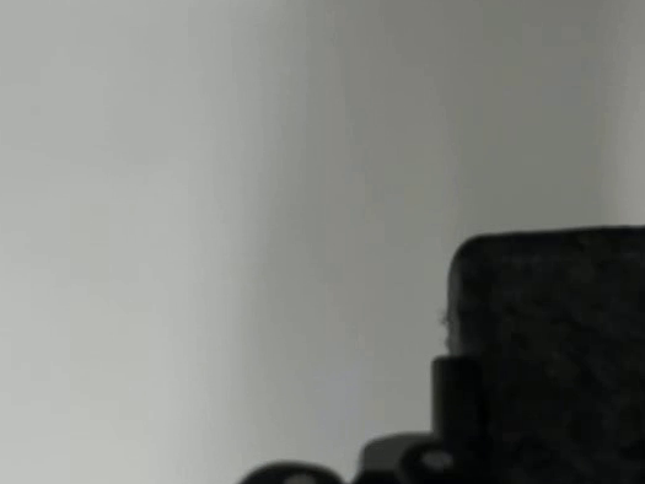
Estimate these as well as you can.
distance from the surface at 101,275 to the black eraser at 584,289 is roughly 0.188 meters
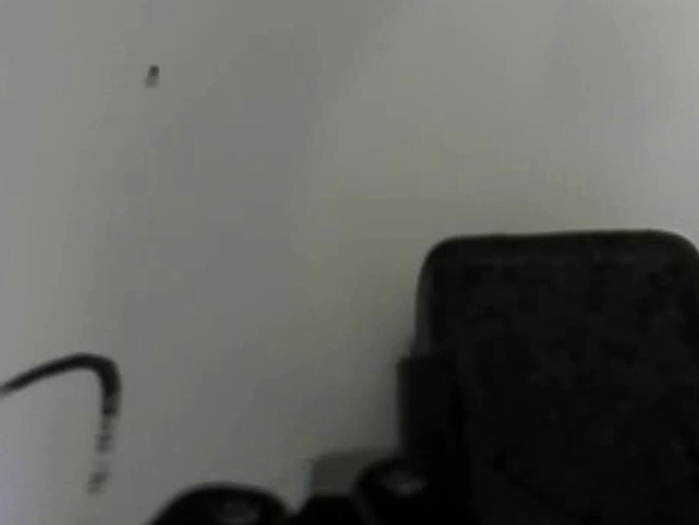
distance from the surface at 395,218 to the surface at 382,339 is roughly 0.026 meters
